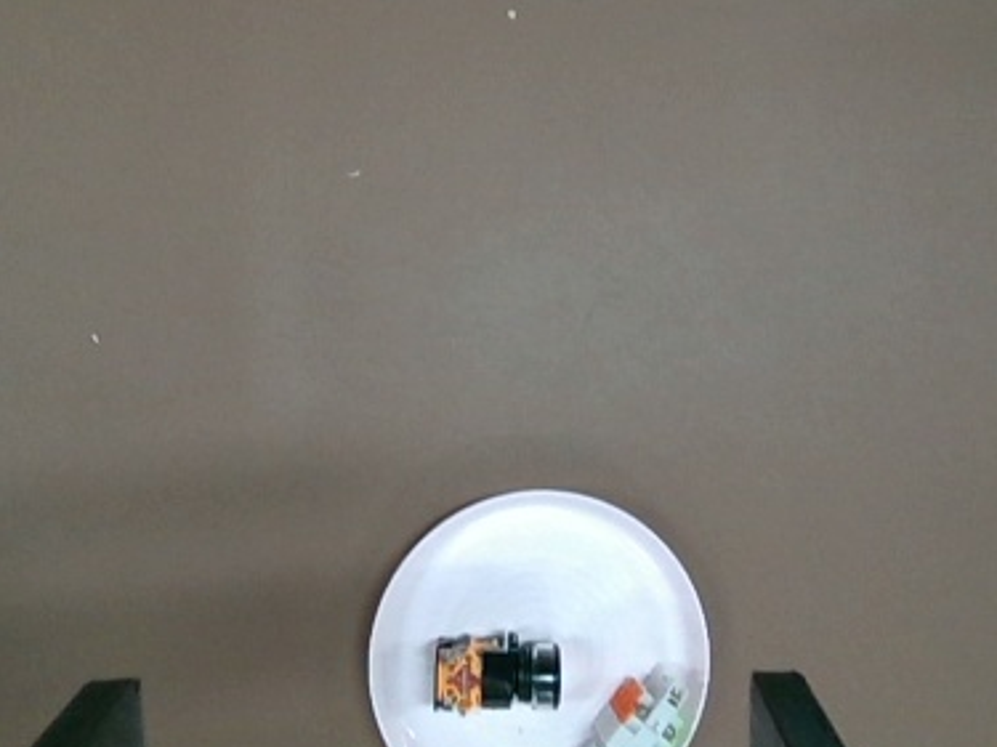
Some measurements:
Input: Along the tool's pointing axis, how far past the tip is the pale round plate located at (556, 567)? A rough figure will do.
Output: Around 39 cm forward.
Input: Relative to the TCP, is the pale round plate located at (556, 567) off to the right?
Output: yes
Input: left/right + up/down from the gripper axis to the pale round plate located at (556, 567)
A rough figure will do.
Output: You'd move 4 cm right and 12 cm down.
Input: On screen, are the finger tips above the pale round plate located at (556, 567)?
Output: No.
